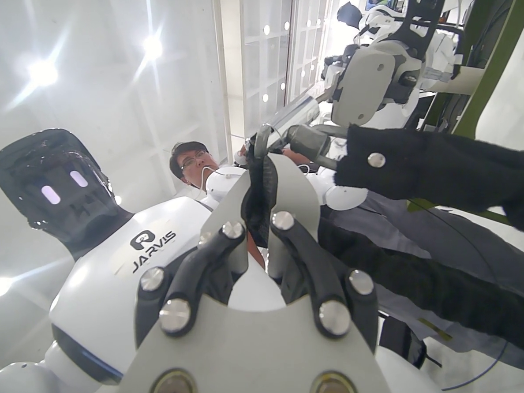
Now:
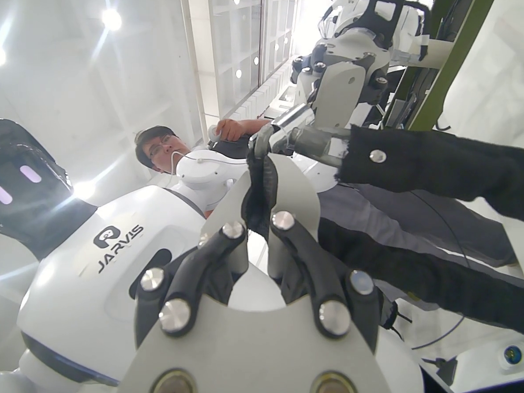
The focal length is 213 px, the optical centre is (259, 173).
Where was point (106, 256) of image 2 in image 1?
[141, 258]
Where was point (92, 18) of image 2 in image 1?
[136, 45]
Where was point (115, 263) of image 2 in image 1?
[149, 264]
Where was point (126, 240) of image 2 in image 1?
[160, 244]
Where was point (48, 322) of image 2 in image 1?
[80, 316]
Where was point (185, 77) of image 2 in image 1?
[215, 100]
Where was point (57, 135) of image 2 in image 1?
[95, 148]
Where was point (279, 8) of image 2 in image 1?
[306, 37]
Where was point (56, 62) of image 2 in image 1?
[101, 83]
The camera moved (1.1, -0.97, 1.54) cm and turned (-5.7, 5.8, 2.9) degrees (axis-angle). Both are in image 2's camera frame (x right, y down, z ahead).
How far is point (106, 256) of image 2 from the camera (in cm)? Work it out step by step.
In image 1: (141, 258)
Lens distortion: too large to triangulate
Depth by eye ≈ 26.3 cm
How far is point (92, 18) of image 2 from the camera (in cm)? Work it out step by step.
In image 1: (136, 45)
Lens distortion: too large to triangulate
Depth by eye ≈ 280.4 cm
